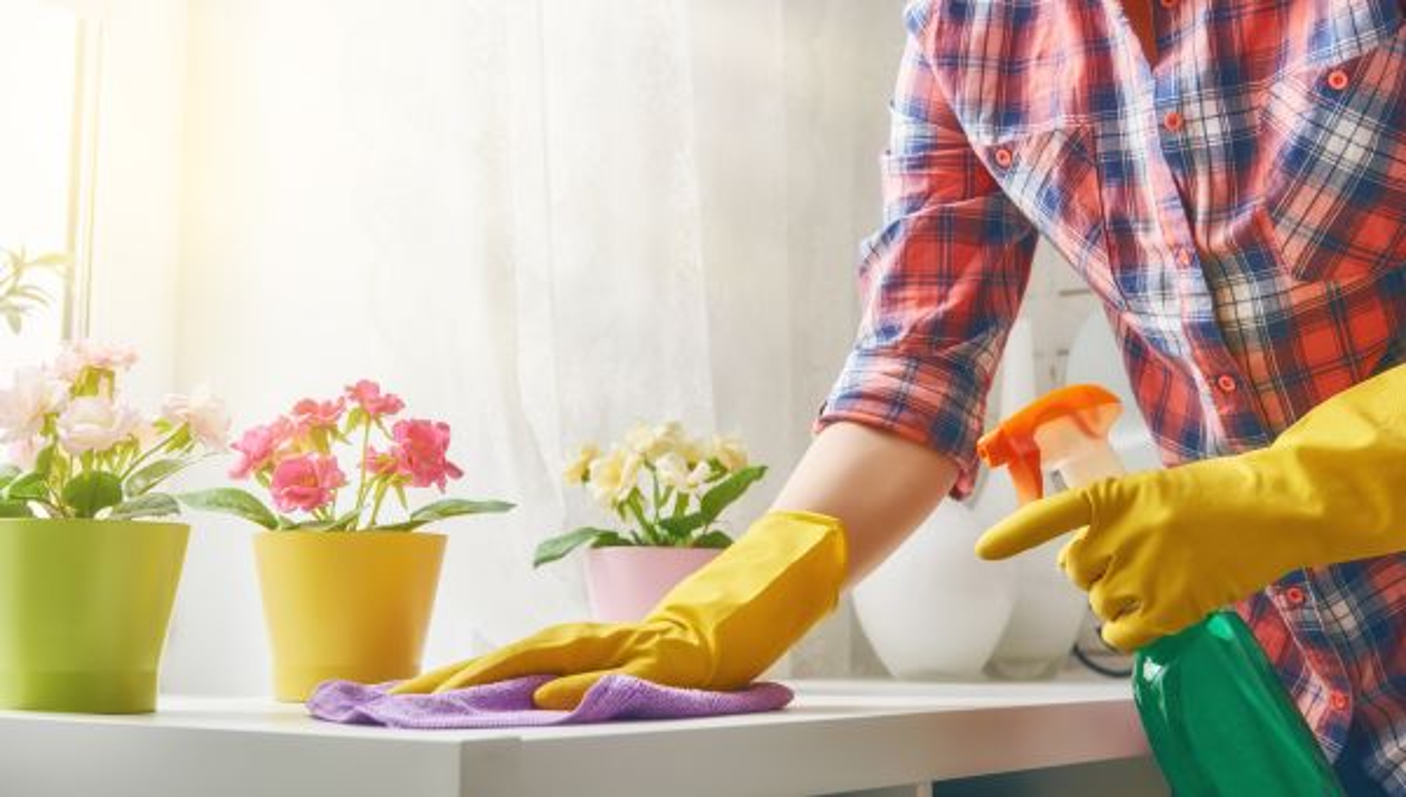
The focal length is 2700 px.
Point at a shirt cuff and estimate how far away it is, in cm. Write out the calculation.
Position in the image: (912, 406)
Opposite edges: (840, 376), (980, 432)
Span in the image = √((980 − 840)² + (432 − 376)²) = 151 px
True span ≈ 9.4 cm
Depth = focal length × true span / span in the image = 2700 × 9.4 / 151 = 168.1 cm
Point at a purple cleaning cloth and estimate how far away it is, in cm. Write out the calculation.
Position in the image: (523, 713)
Opposite edges: (308, 709), (790, 699)
Span in the image = √((790 − 308)² + (709 − 699)²) = 482 px
True span ≈ 24.4 cm
Depth = focal length × true span / span in the image = 2700 × 24.4 / 482 = 136.7 cm
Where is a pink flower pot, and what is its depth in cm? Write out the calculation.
Position in the image: (636, 577)
Opposite edges: (589, 594), (718, 549)
Span in the image = √((718 − 589)² + (594 − 549)²) = 137 px
True span ≈ 9.8 cm
Depth = focal length × true span / span in the image = 2700 × 9.8 / 137 = 193.1 cm
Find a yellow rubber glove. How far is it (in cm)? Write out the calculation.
Position in the image: (685, 620)
Opposite edges: (394, 690), (844, 568)
Span in the image = √((844 − 394)² + (690 − 568)²) = 466 px
True span ≈ 25.7 cm
Depth = focal length × true span / span in the image = 2700 × 25.7 / 466 = 148.9 cm
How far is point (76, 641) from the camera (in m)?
1.450
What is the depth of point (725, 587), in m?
1.513
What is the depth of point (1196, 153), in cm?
158.3
